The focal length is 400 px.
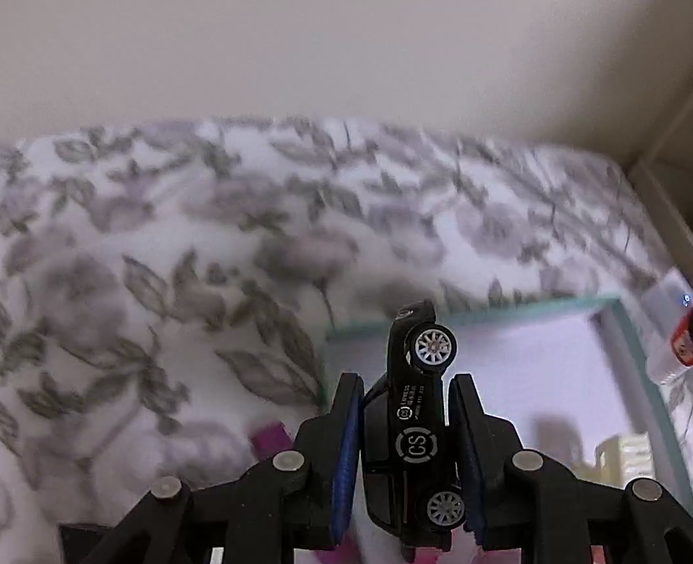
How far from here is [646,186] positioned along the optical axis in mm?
439

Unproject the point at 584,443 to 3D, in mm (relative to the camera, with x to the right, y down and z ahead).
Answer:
(155, 109, 218)

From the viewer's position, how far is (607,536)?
57 mm

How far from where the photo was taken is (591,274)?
30.4 centimetres

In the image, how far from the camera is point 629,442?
0.567 feet

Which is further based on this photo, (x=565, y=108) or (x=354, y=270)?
(x=565, y=108)

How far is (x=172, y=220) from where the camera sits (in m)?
0.263

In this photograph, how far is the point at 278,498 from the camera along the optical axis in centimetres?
7.0

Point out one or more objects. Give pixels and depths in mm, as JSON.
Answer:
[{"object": "floral bedspread", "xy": [109, 260], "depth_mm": 236}, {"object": "black toy car", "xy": [414, 433], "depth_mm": 98}, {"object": "teal-rimmed box", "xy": [469, 315], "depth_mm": 228}]

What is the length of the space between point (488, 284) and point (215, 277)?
189mm

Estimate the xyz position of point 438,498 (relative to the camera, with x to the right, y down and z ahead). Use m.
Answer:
(0.022, 0.056, 0.092)

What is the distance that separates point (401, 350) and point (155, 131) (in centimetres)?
31.5

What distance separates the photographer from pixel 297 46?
0.301m

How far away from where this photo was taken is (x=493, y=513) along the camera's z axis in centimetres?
6.5

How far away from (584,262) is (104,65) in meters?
0.464

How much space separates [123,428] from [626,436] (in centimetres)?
28.3

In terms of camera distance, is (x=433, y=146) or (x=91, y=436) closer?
(x=91, y=436)

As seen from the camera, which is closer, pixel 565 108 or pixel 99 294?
pixel 99 294
